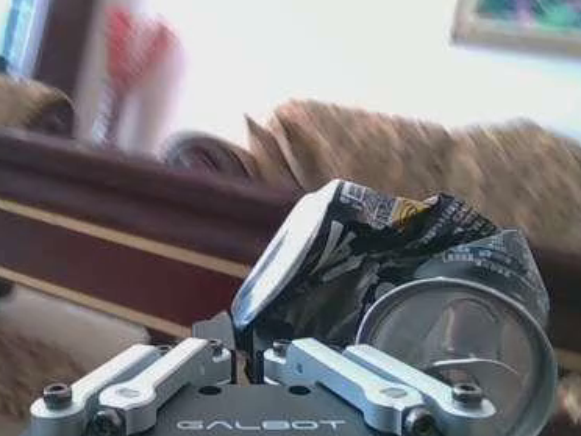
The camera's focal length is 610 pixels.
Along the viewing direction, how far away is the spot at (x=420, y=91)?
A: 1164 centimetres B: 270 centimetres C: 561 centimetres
B

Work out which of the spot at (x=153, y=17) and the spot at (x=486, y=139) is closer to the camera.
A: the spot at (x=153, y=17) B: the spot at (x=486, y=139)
B

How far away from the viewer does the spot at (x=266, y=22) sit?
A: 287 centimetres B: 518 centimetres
A

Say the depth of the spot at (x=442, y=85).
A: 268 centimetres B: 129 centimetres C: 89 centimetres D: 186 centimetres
A

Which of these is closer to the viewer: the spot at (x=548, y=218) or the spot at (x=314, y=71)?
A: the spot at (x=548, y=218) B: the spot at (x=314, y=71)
A

